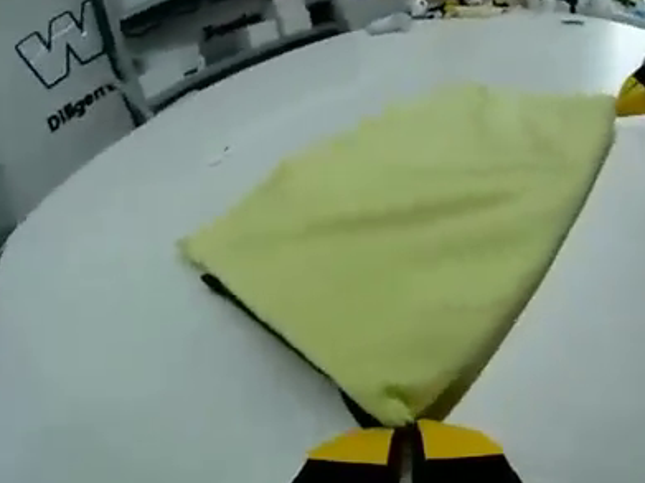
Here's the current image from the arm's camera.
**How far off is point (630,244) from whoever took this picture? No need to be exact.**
~14 cm

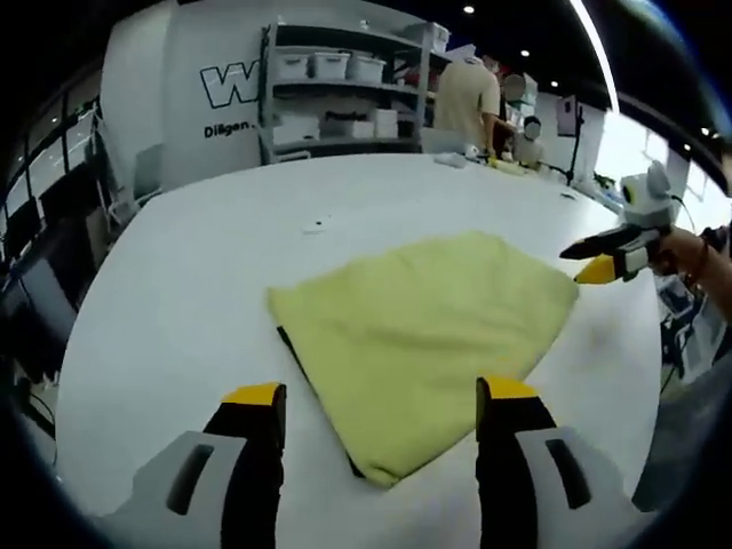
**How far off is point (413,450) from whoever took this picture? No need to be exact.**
~13 cm

